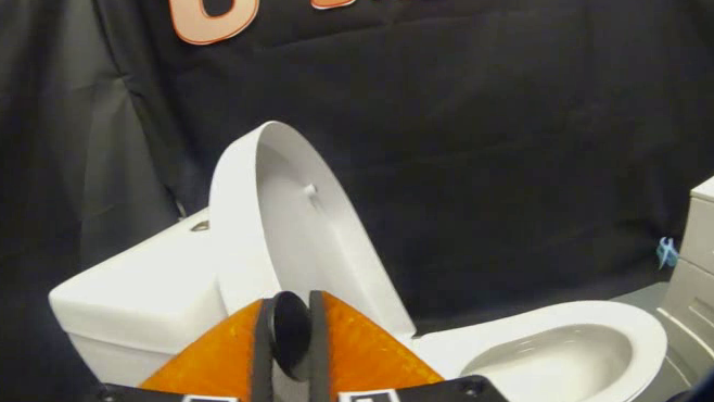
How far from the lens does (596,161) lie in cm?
94.5

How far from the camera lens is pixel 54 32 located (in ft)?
2.149

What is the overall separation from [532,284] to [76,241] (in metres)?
1.454

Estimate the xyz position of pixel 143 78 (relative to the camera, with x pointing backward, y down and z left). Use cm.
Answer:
(-88.1, -41.8, 64.3)

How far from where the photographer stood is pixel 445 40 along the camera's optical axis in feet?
2.727

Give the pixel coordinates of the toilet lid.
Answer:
(293, 217)

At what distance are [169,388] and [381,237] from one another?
97.9 cm

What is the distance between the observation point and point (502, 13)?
2.612 ft

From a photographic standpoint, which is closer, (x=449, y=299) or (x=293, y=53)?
(x=293, y=53)

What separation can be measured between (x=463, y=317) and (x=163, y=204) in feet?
3.669

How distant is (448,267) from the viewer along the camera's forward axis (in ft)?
3.569

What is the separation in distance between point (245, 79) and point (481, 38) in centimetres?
66.6

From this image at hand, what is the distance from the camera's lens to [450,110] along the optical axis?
90.0 centimetres

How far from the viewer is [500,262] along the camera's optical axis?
108.0 cm

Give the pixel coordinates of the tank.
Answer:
(140, 294)

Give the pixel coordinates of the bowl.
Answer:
(552, 364)

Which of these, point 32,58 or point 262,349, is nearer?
point 262,349

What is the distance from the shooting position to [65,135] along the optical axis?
74.5 centimetres

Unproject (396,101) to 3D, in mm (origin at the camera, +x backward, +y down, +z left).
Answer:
(-899, -294, -111)

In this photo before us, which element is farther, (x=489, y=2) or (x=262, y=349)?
(x=489, y=2)
